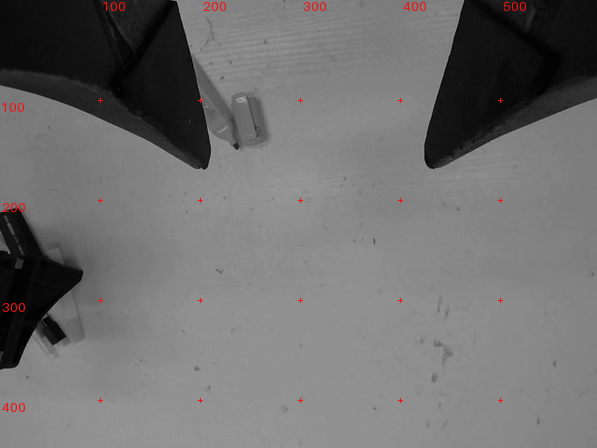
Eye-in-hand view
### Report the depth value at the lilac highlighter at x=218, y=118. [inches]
12.8 inches or so.

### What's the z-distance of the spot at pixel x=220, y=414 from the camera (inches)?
Approximately 16.5 inches.

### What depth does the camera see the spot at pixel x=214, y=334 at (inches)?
About 15.6 inches.

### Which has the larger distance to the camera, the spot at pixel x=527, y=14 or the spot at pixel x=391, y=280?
The spot at pixel x=391, y=280 is further.

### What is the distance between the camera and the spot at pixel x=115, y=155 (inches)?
The spot at pixel x=115, y=155 sits about 14.6 inches away.

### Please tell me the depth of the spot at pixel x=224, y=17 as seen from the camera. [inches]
Maybe 12.5 inches.

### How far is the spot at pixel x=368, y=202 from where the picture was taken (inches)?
13.0 inches or so.

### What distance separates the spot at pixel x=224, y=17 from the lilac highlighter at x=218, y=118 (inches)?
The distance is about 3.5 inches.

